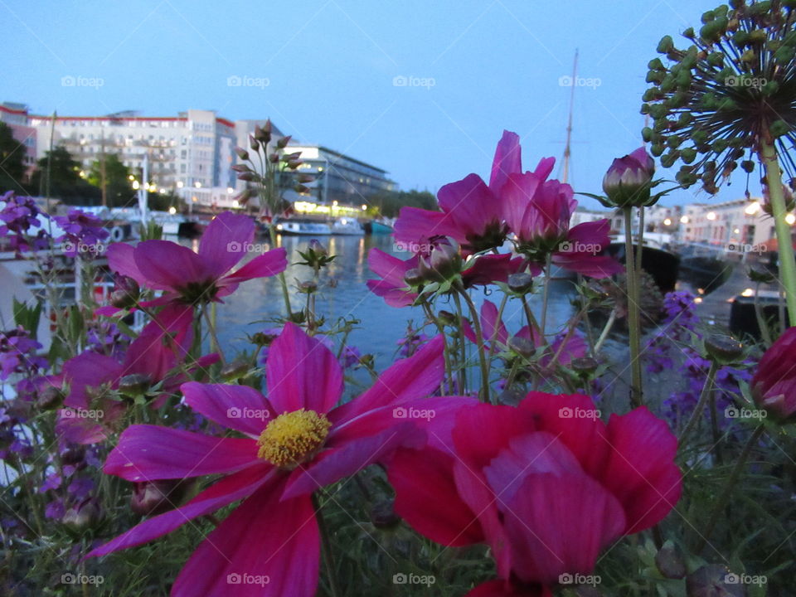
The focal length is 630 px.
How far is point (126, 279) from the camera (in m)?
0.27
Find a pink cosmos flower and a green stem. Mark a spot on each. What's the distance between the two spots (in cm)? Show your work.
Pink cosmos flower: pixel (197, 266), depth: about 25.8 cm
Green stem: pixel (633, 310), depth: about 24.1 cm
Gap in the image plane: about 17.3 cm
Depth gap = 25.8 - 24.1 = 1.7 cm
Straight-line distance = sqrt(gap in the image plane^2 + depth gap^2) = sqrt(17.3^2 + 1.7^2) = 17.4 cm
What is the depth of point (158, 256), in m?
0.25
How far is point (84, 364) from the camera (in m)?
0.28
